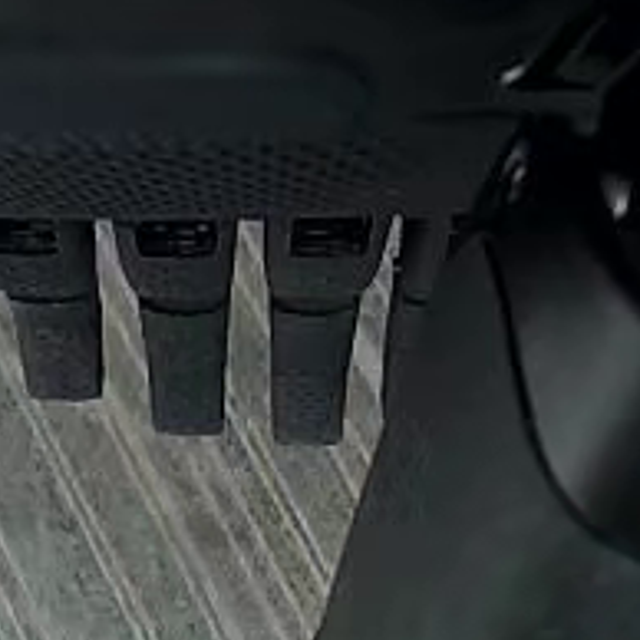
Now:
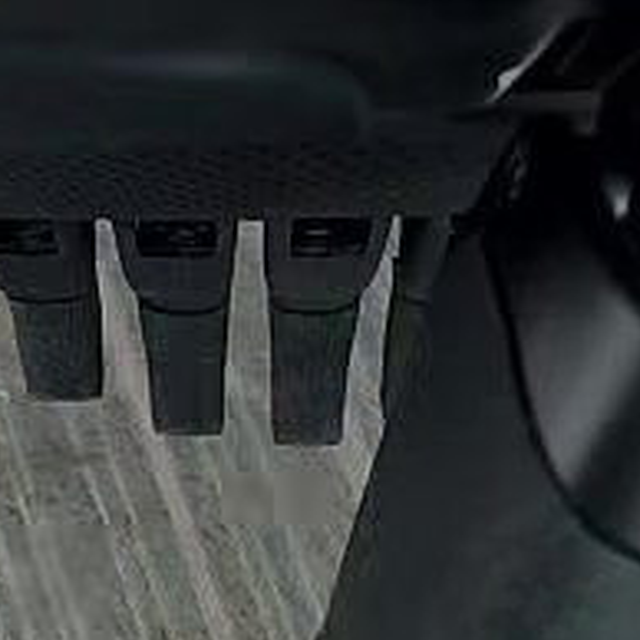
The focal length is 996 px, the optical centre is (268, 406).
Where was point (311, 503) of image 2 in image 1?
hidden
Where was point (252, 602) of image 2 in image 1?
hidden
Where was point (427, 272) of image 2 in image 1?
on the gripper
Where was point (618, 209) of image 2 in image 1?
on the gripper
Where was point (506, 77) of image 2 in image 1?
on the gripper
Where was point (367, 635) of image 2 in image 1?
on the gripper
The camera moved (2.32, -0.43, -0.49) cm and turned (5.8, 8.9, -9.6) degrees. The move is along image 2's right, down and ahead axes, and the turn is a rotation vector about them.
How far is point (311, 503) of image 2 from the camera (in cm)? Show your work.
In image 1: hidden, so can't triangulate
Depth by eye: about 57.5 cm
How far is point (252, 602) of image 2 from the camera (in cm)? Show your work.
In image 1: hidden, so can't triangulate
Depth by eye: about 56.7 cm
